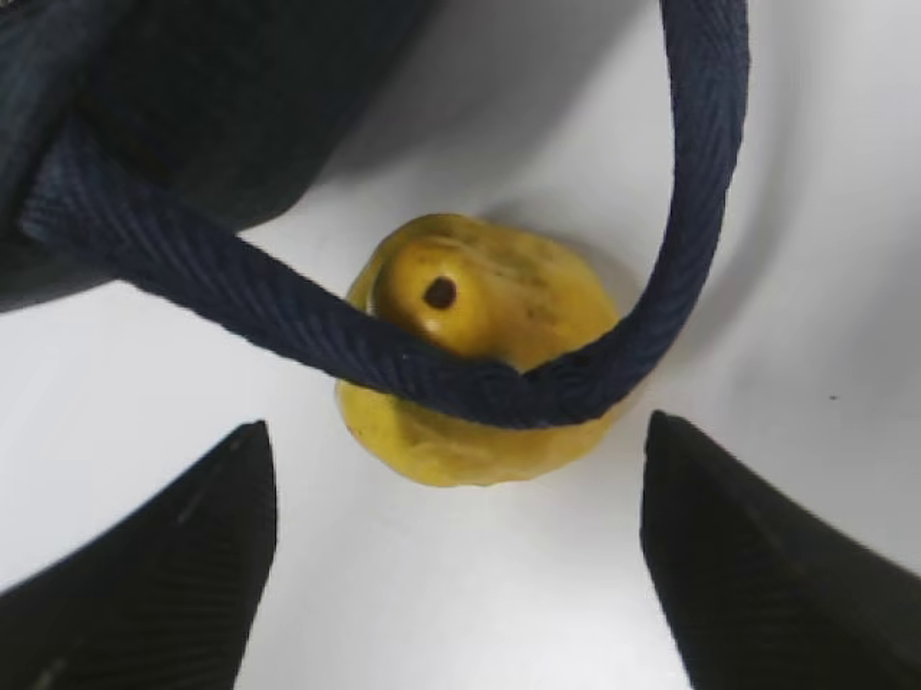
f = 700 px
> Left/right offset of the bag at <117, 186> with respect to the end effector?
Left by 4.7 centimetres
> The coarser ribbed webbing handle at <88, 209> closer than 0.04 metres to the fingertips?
No
